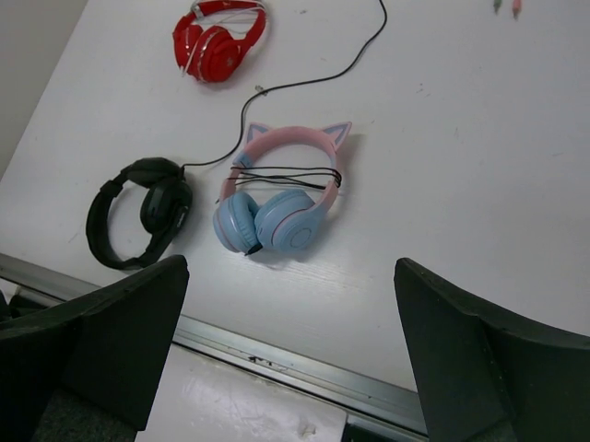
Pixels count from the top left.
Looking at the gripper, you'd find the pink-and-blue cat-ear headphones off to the left in this shot.
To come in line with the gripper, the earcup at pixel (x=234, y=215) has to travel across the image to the right.
